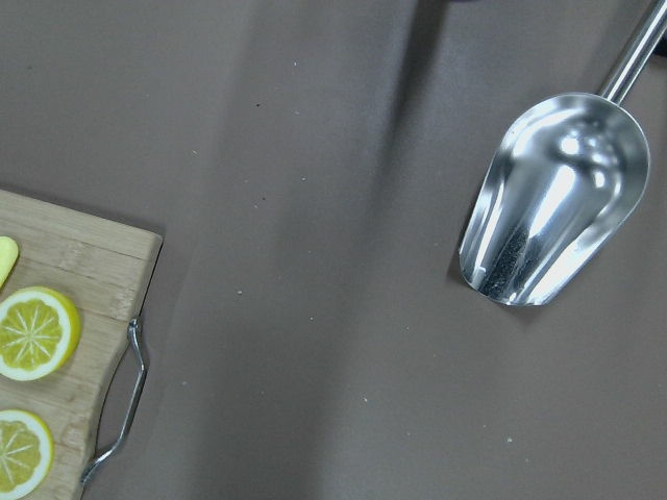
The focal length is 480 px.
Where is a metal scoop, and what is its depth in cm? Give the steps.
Location: (553, 203)
Edge pixels: (530, 108), (636, 205)
Size in the image = √((636 − 530)² + (205 − 108)²) = 144 px
Actual size ≈ 9.4 cm
Depth = focal length × actual size / size in the image = 480 × 9.4 / 144 = 31.3 cm
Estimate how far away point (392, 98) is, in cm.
36.9
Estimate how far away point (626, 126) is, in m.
0.317
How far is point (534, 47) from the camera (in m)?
0.372
